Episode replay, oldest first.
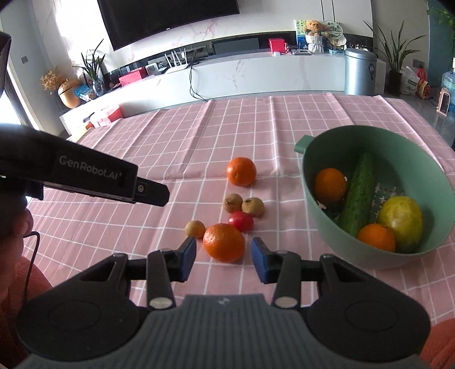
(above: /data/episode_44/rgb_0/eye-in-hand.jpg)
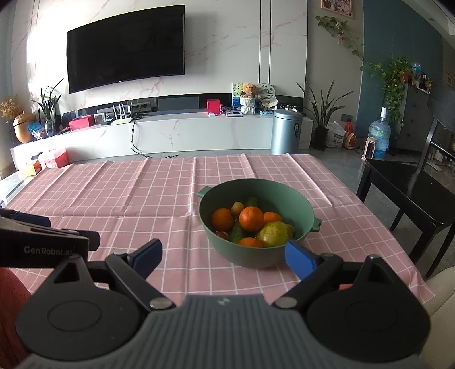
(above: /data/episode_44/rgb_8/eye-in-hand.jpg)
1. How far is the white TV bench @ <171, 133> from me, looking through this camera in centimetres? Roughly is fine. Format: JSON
{"result_cm": 178}
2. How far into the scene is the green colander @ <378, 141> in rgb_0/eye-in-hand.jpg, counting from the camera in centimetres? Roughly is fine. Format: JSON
{"result_cm": 24}
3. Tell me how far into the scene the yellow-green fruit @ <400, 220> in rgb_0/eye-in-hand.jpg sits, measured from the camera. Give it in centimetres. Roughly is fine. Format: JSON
{"result_cm": 16}
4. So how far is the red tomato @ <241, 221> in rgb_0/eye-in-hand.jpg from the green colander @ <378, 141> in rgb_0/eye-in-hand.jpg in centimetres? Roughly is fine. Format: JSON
{"result_cm": 22}
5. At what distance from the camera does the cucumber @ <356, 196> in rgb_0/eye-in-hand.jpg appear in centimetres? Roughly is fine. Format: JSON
{"result_cm": 21}
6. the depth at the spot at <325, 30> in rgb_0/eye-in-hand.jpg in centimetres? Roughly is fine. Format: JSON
{"result_cm": 122}
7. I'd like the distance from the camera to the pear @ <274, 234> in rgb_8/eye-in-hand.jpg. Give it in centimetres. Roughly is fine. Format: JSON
{"result_cm": 33}
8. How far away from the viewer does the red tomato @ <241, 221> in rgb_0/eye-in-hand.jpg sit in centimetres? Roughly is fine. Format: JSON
{"result_cm": 25}
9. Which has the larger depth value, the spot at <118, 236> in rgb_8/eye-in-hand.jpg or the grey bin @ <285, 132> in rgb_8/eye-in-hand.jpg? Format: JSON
{"result": "grey bin @ <285, 132> in rgb_8/eye-in-hand.jpg"}
